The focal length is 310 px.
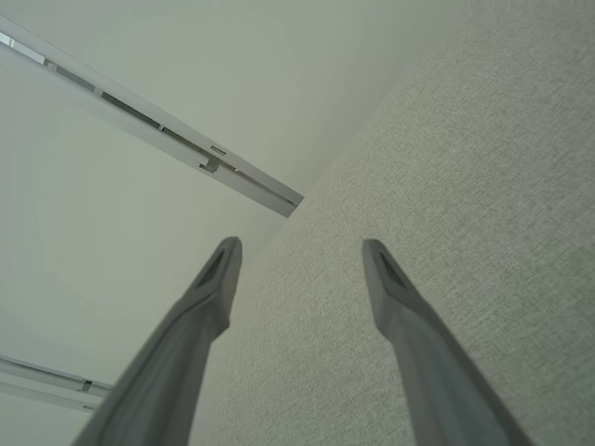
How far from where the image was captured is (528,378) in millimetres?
135

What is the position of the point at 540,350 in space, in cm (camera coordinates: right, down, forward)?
(10.9, 5.7, 13.7)

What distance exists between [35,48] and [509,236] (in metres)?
0.800

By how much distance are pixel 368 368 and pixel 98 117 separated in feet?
2.330

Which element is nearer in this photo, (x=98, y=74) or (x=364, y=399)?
(x=364, y=399)

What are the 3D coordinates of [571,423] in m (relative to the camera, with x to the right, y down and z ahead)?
(0.109, 0.080, 0.118)

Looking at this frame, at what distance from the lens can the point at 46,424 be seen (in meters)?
0.999

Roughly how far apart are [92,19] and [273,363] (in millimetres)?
669

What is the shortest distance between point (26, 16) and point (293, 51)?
49.7 cm

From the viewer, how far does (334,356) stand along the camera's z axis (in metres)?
0.235

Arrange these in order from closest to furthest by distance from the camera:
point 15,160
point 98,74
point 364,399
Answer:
point 364,399, point 98,74, point 15,160

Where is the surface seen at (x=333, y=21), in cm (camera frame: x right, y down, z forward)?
(7.0, -38.5, 57.9)

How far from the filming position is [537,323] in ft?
0.467

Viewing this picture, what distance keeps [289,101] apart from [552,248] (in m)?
0.586

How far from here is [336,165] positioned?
413mm

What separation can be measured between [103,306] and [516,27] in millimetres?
1090

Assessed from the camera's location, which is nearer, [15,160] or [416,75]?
[416,75]

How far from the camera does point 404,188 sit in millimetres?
259

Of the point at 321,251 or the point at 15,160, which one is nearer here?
the point at 321,251

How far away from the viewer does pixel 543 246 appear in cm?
15.5

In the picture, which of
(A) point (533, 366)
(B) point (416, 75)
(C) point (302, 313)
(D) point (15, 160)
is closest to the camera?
(A) point (533, 366)

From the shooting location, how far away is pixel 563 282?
14.1 centimetres

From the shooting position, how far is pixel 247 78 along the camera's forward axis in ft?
2.033
